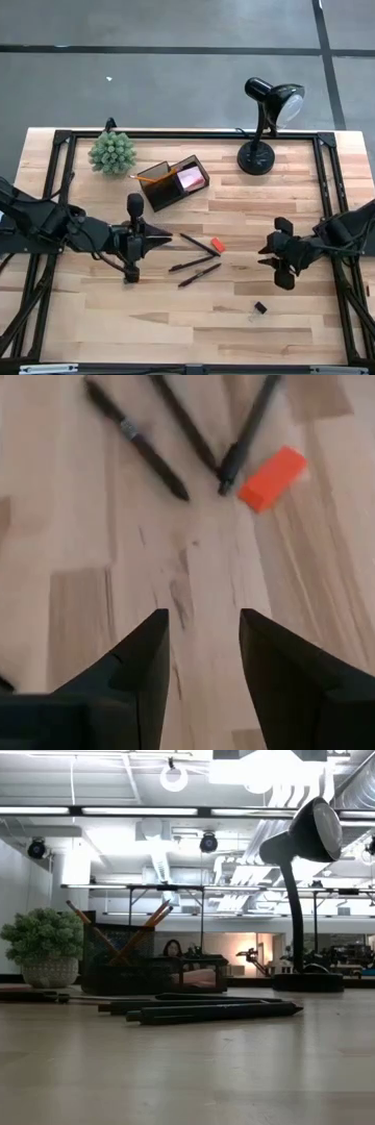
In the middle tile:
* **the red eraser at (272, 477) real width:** 2.2 cm
